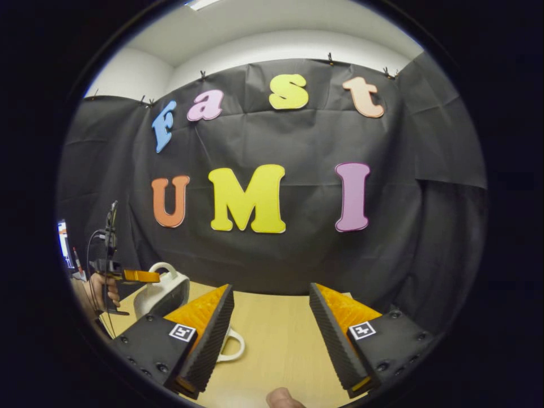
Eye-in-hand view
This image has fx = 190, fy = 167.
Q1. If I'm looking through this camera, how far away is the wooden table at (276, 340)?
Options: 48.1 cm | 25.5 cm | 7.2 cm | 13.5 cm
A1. 48.1 cm

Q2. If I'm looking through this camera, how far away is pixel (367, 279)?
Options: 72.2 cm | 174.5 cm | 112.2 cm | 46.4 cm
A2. 72.2 cm

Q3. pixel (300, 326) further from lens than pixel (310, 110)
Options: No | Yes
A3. No

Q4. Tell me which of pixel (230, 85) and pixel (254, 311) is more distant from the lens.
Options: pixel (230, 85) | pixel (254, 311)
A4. pixel (230, 85)

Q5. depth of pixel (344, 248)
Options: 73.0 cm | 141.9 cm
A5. 73.0 cm

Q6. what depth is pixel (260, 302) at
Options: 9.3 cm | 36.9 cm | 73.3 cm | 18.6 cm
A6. 73.3 cm

